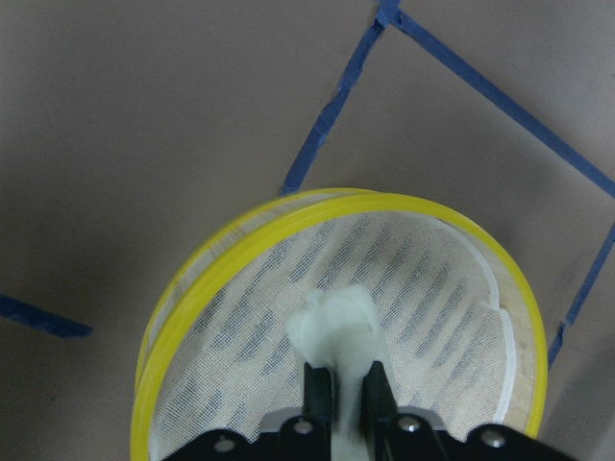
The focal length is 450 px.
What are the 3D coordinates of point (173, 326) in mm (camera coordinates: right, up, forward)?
(-58, -39, 183)

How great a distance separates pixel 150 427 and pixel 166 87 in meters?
0.163

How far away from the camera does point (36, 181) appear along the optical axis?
21.7cm

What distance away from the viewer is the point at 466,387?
0.898 feet

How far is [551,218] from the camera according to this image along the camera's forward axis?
326 millimetres

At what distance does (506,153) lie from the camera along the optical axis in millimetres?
303

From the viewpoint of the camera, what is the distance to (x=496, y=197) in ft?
1.006

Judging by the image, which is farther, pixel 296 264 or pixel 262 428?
pixel 296 264

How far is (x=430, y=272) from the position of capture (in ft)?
0.855

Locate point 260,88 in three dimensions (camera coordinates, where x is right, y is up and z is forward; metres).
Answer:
(-0.030, 0.077, 0.244)

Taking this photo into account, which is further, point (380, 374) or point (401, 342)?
point (401, 342)

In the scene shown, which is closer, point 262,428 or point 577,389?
point 262,428

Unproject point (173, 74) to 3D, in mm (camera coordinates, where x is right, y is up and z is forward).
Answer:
(-73, 80, 229)

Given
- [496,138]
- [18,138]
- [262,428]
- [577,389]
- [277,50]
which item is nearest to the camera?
[262,428]

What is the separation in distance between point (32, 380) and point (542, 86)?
0.355 metres

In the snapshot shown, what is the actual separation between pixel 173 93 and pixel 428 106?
5.93 inches

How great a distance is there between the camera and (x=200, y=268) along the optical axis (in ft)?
0.708

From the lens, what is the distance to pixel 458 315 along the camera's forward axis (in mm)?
270

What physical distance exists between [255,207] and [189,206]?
3.5cm

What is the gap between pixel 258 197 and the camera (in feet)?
0.831

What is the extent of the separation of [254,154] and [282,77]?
4.5 centimetres

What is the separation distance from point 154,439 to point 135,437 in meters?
0.023

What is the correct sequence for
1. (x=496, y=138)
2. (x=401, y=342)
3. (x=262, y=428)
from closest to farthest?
(x=262, y=428) → (x=401, y=342) → (x=496, y=138)
